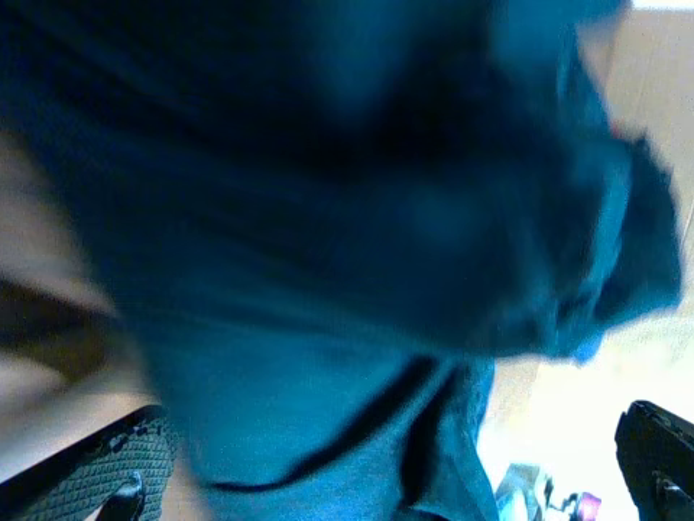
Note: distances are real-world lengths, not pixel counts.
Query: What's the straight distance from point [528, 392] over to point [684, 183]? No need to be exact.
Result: About 45 cm.
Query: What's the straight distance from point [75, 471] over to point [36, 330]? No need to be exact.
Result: About 3 cm.
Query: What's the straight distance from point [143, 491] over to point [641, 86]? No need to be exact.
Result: About 85 cm.
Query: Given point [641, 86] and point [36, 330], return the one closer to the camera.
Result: I'd say point [36, 330].
